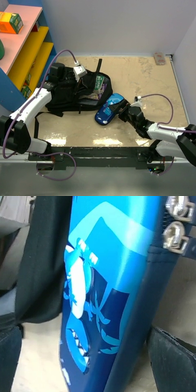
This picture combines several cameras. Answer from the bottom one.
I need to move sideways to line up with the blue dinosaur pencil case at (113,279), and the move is 0.7 inches to the right.
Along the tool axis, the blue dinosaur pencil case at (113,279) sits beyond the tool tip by 0.2 inches.
